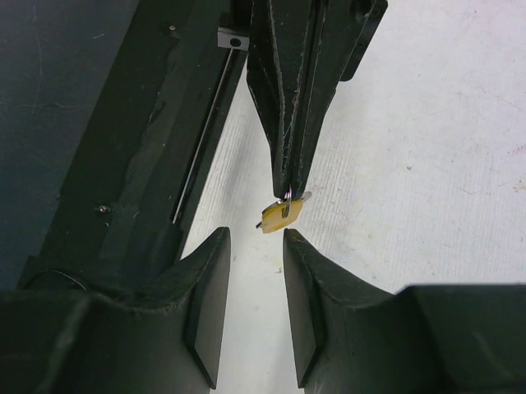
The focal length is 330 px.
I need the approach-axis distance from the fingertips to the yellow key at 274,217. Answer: 0.6 in
